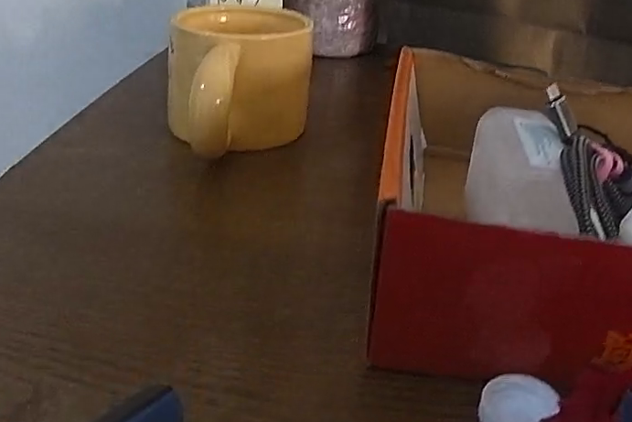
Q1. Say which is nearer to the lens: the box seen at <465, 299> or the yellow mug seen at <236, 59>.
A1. The box, I think.

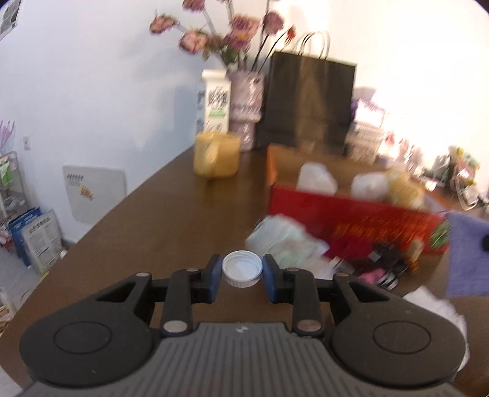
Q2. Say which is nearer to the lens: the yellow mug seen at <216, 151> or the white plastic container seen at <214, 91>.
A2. The yellow mug, I think.

